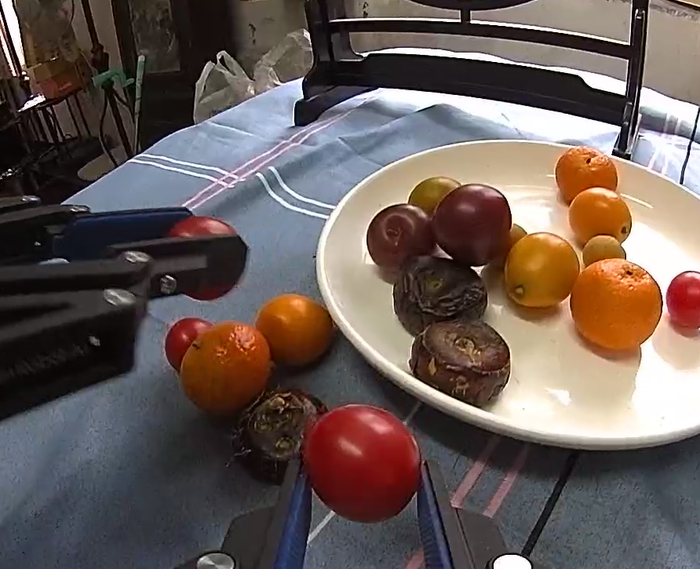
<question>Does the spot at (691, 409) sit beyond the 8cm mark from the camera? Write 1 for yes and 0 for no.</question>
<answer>1</answer>
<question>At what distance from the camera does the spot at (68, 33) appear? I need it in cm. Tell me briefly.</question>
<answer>Somewhere near 183.1cm.</answer>
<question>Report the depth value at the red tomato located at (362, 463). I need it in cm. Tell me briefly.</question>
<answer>Somewhere near 10.5cm.</answer>
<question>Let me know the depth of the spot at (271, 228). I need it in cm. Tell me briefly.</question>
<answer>Roughly 33.8cm.</answer>
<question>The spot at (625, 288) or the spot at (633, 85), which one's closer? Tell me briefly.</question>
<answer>The spot at (625, 288), it seems.</answer>
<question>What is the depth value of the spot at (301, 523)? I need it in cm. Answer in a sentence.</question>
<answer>The camera is 9.7cm from the spot at (301, 523).</answer>
